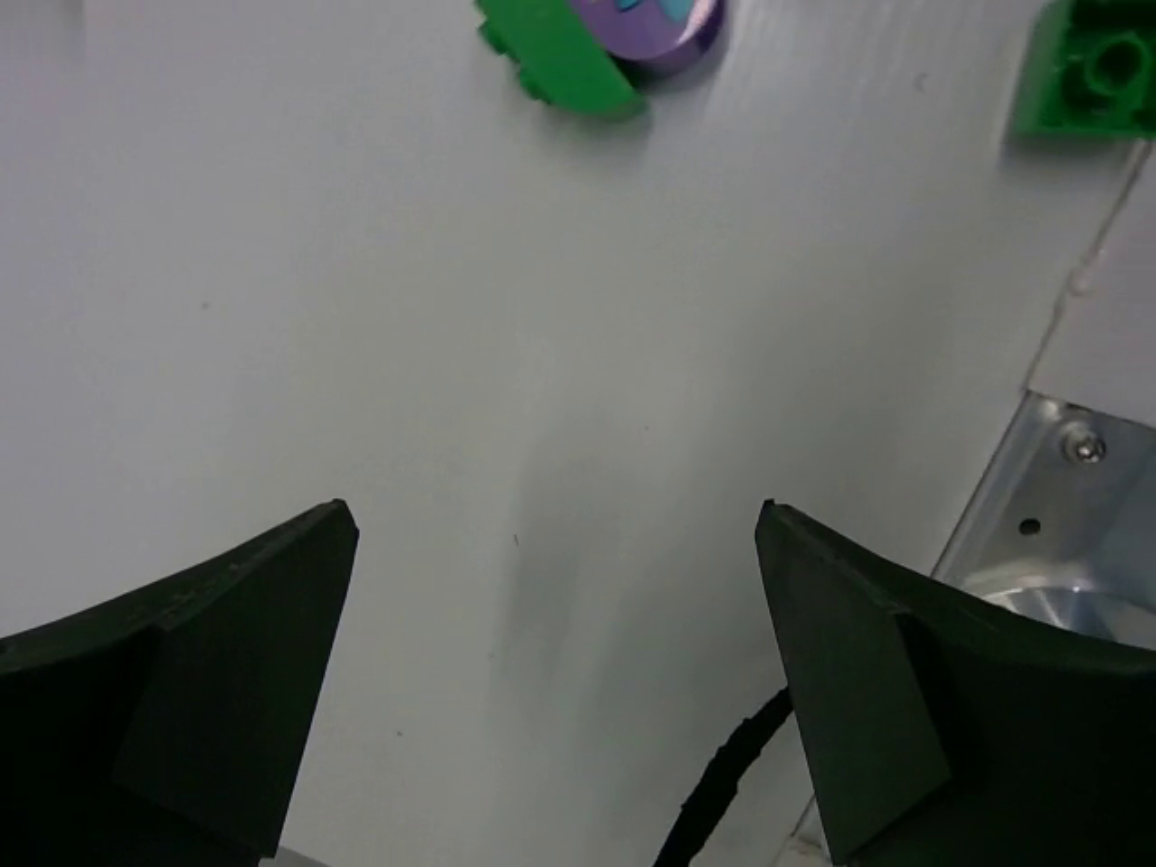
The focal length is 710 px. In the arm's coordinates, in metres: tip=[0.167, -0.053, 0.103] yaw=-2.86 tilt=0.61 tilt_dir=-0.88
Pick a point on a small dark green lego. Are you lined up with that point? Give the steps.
Small dark green lego: pixel (568, 71)
Where the gripper would land if lowered straight down: (645, 395)
Offset right in the picture ≈ -0.017 m
Offset up in the picture ≈ 0.097 m
Picture right, in the arm's axes = (cos(yaw), sin(yaw)) = (cos(-2.86), sin(-2.86)) = (-0.961, -0.278)
Picture up, in the arm's axes = (-sin(yaw), cos(yaw)) = (0.278, -0.961)
Move = offset right × picture right + offset up × picture up = -0.017 × (-0.961, -0.278) + 0.097 × (0.278, -0.961) = (0.043, -0.088) m
Target = tip + move = (0.167, -0.053) + (0.043, -0.088) = (0.210, -0.141) m
Distance to move = √(0.043² + (-0.088)²) = 0.098 m
Lined up (within 0.02 m)? 0.098 ≥ 0.02, so no
